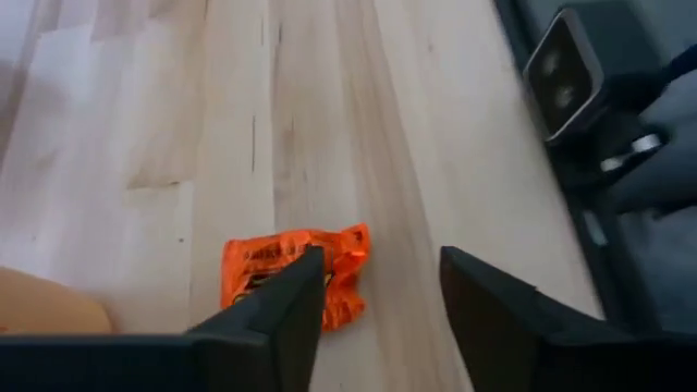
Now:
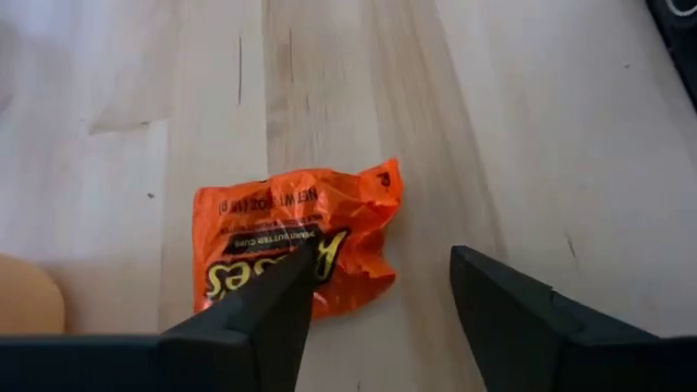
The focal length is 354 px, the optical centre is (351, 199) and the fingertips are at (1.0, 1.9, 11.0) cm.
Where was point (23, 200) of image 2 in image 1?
[69, 239]
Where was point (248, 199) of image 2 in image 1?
[264, 250]
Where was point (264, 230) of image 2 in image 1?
[274, 272]
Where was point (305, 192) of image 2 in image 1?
[303, 245]
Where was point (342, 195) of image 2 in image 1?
[329, 248]
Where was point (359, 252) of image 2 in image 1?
[341, 288]
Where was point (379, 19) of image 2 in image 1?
[358, 114]
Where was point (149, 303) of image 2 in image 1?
[181, 323]
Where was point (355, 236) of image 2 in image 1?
[338, 277]
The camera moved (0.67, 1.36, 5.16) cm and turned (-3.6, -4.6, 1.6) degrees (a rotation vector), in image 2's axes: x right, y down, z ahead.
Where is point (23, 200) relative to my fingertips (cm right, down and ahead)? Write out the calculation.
Match in image 1: (69, 239)
Lens distortion: small
Without the rotation = (69, 239) rotated by (3.6, 4.6, -1.6) degrees = (115, 222)
Parallax in x = 115 - 23 = 92 px
Pixels from centre = 115 - 351 = -236 px
Depth = (focal length * move right - pixels from centre * move ahead) / parallax = (354 * 0.67 - (-236) * 5.16) / 92 = (237.18 - (-1217.76)) / 92 = 1454.94 / 92 = 15.8 cm
Right of the camera ~ -14.8 cm
Down from the camera ~ 0.1 cm
From the fingertips = (right, down, depth) - fingertips = (-14.8, 0.1, 15.8) - (1.0, 1.9, 11.0) = (-15.8, -1.8, 4.8) cm
Between the fingers? no
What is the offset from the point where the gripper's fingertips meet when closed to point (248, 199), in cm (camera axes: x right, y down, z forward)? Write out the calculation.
Match in image 1: (264, 250)
Lens distortion: small
Without the rotation = (264, 250) rotated by (3.6, 4.6, -1.6) degrees = (295, 229)
Parallax in x = 295 - 248 = 47 px
Pixels from centre = 295 - 351 = -56 px
Depth = (focal length * move right - pixels from centre * move ahead) / parallax = (354 * 0.67 - (-56) * 5.16) / 47 = (237.18 - (-288.96)) / 47 = 526.14 / 47 = 11.2 cm
Right of the camera = (x - centre x) * depth / focal length = (248 - 351) * 11.2 / 354 = -3.3 cm
Down from the camera = (y - centre y) * depth / focal length = (199 - 199) * 11.2 / 354 = 0.0 cm
From the fingertips = (right, down, depth) - fingertips = (-3.3, 0.0, 11.2) - (1.0, 1.9, 11.0) = (-4.3, -1.9, 0.2) cm
Between the fingers? maybe
